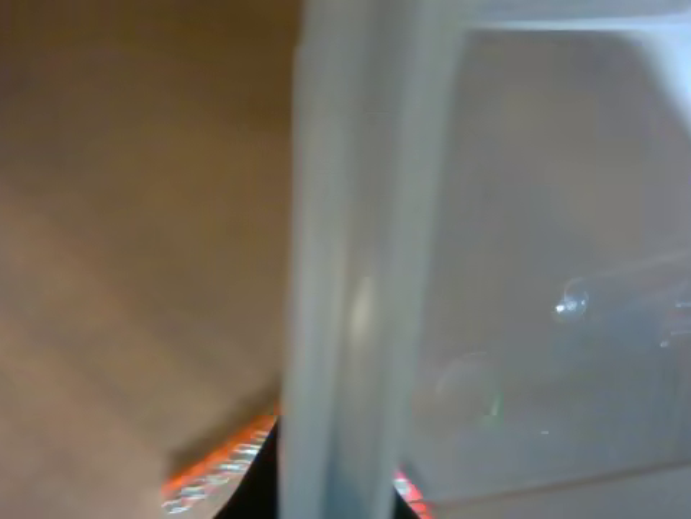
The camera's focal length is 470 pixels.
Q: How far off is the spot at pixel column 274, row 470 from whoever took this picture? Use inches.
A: 2.6 in
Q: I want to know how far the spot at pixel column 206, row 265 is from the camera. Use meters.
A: 0.280 m
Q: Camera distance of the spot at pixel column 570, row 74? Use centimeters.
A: 33.7 cm
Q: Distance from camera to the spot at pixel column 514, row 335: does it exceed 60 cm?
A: no
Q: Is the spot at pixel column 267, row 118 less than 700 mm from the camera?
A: yes
